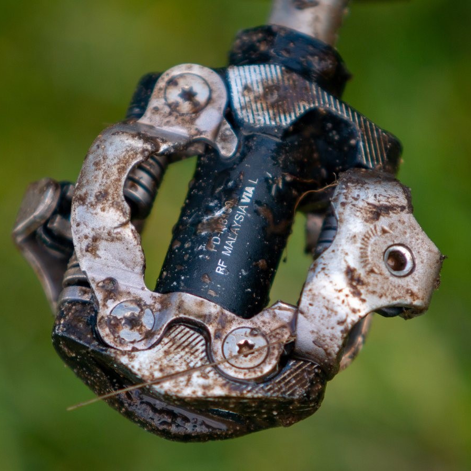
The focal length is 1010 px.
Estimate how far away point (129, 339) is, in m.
0.171
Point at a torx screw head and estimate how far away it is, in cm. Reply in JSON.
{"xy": [187, 93], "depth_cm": 18.7}
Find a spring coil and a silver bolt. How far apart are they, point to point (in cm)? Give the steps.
Spring coil: pixel (144, 185), depth ≈ 18.4 cm
Silver bolt: pixel (130, 322), depth ≈ 17.3 cm
Offset in the image plane ≈ 2.4 cm
Depth offset = 18.4 − 17.3 = 1.1 cm
Distance = √(offset in the image plane² + depth offset²) = √(2.4² + 1.1²) = 2.6 cm
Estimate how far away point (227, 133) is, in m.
0.188
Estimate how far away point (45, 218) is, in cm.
18.9
